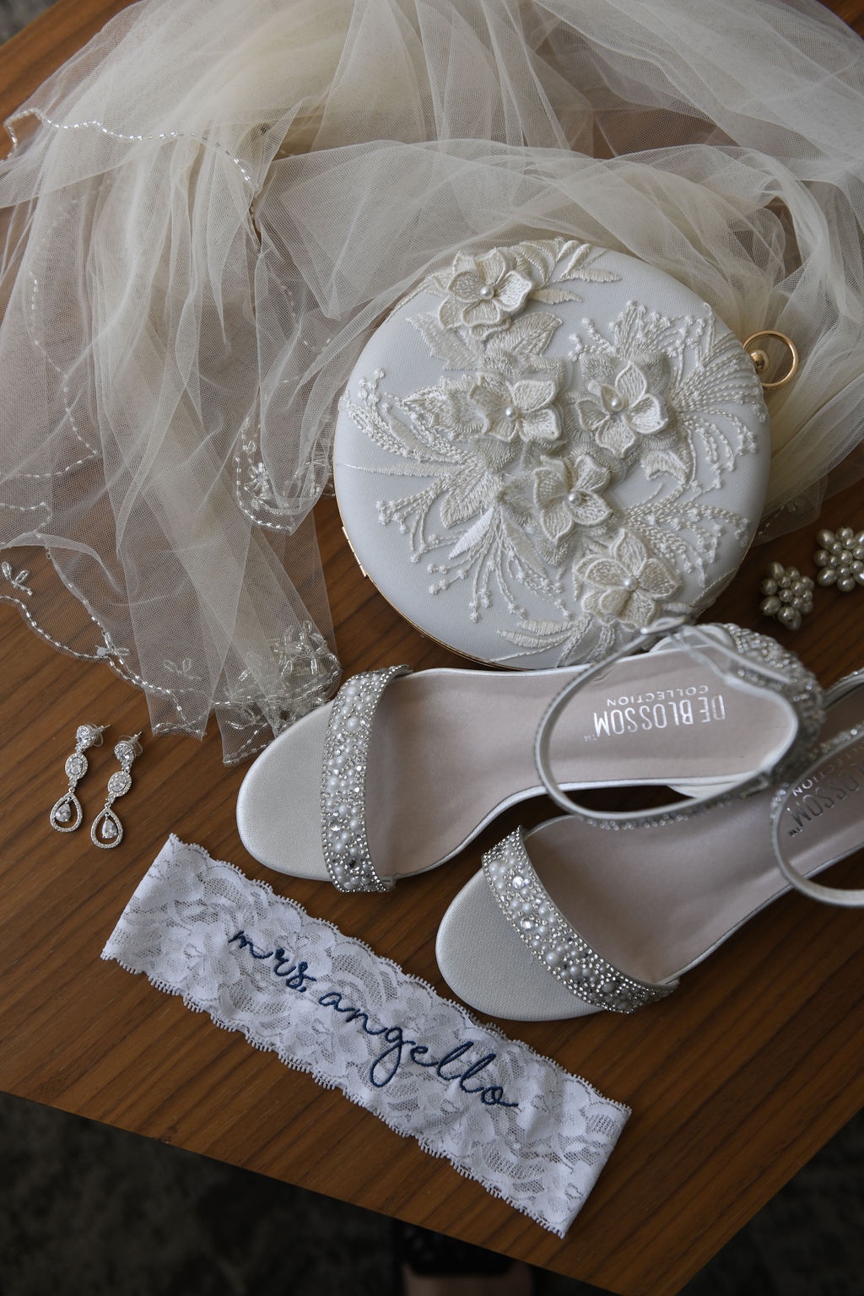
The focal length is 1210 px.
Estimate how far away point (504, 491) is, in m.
0.47
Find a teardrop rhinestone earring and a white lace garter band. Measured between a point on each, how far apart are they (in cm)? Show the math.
Teardrop rhinestone earring: pixel (75, 774), depth ≈ 50.1 cm
White lace garter band: pixel (367, 1030), depth ≈ 48.2 cm
Gap across the image ≈ 15.7 cm
Depth gap = 50.1 − 48.2 = 1.9 cm
Distance = √(gap across the image² + depth gap²) = √(15.7² + 1.9²) = 15.8 cm
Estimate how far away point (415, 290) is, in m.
0.48
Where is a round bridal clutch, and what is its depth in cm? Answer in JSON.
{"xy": [548, 452], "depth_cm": 47.1}
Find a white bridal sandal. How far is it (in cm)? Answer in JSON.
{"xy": [481, 757], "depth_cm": 50.0}
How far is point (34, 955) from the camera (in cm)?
49.2
